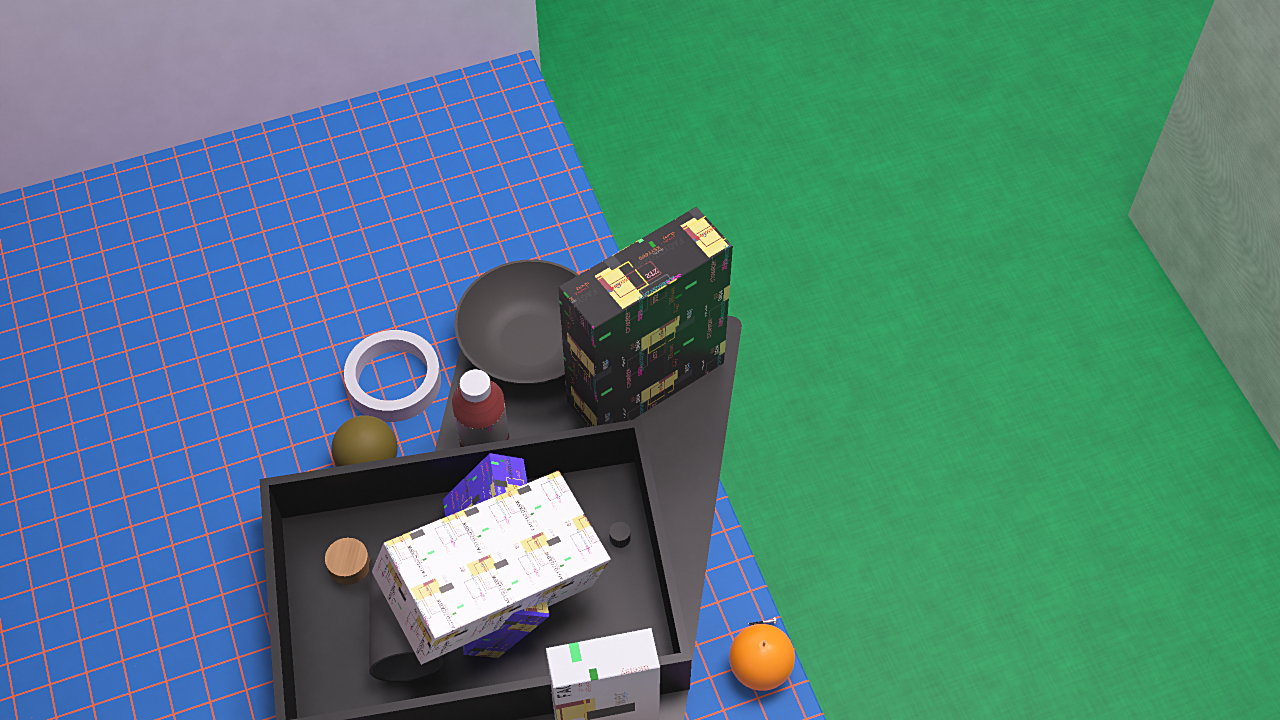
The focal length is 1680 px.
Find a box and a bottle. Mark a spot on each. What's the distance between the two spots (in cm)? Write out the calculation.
Box: at (488, 565), depth ≈ 152.4 cm
Bottle: at (479, 410), depth ≈ 167.0 cm
Difference across the image ≈ 13.8 cm
Depth difference = 167.0 - 152.4 = 14.6 cm
Distance = sqrt(difference across the image^2 + depth difference^2) = sqrt(13.8^2 + 14.6^2) = 20.1 cm
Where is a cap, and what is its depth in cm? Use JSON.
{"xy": [620, 534], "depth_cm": 167.6}
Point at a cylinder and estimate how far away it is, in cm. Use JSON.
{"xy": [347, 561], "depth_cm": 165.7}
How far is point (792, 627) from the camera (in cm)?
261.6
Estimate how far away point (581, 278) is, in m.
1.603
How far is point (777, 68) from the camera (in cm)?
322.5
